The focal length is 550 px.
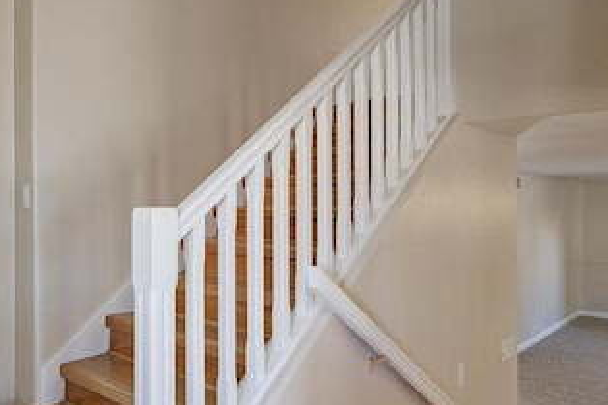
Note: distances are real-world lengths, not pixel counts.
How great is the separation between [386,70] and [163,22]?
1.30m

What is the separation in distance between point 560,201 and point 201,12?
7.49m

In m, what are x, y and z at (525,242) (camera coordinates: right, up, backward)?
(2.81, -0.52, -7.98)

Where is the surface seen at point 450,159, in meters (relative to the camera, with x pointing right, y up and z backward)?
(0.74, 0.23, -3.11)

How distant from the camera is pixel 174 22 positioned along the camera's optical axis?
123 inches

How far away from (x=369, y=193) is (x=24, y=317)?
5.82 feet

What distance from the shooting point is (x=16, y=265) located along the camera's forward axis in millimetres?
2562

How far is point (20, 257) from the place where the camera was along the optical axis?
2.53 m

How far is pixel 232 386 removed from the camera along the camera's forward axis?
1.82m

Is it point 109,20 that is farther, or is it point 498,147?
point 498,147

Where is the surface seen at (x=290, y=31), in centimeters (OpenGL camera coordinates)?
(-12, 127, -417)

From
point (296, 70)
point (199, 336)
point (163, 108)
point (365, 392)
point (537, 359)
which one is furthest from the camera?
point (537, 359)

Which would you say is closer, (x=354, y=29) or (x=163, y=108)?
(x=163, y=108)

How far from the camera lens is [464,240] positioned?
329 cm

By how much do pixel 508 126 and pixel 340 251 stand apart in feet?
4.91

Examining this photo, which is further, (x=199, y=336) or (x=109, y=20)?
(x=109, y=20)

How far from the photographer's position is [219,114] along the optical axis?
11.5 feet

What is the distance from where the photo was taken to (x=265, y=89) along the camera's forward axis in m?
3.91

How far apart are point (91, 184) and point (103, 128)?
0.99 feet

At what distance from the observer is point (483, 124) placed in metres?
3.25

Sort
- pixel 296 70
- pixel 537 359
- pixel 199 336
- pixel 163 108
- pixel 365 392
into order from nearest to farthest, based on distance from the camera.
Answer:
pixel 199 336 < pixel 365 392 < pixel 163 108 < pixel 296 70 < pixel 537 359

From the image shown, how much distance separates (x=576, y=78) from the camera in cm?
288

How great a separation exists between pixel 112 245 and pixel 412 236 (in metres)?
1.51
